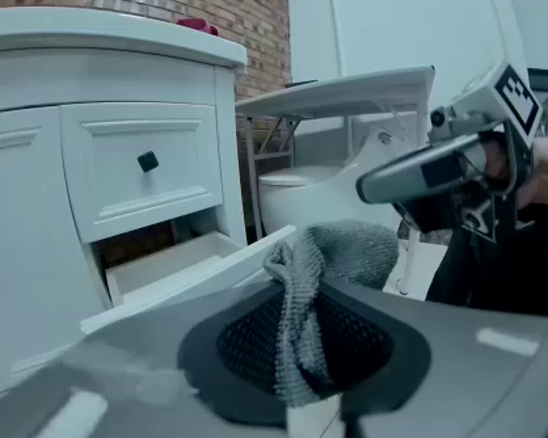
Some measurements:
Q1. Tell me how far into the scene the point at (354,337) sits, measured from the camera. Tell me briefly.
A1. About 76 mm.

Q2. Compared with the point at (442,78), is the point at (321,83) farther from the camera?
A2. No

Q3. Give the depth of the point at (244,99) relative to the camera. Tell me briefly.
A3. Depth: 965 mm.

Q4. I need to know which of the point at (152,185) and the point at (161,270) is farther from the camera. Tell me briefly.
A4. Looks like the point at (161,270).

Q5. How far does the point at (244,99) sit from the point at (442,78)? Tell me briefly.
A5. approx 1149 mm

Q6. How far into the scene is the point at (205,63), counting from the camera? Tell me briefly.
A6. It's 331 mm away.

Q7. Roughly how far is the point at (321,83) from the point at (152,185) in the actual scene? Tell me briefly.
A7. I'd say 512 mm.

